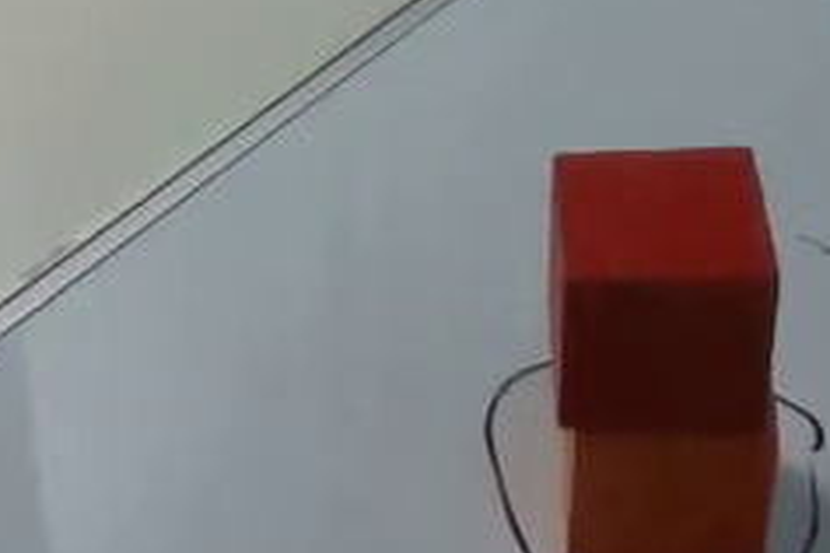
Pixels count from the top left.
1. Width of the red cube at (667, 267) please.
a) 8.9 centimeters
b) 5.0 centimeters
b
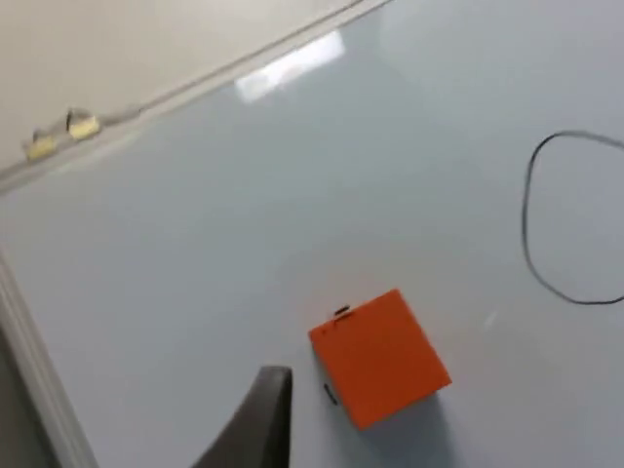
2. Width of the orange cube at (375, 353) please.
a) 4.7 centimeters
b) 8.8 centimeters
a
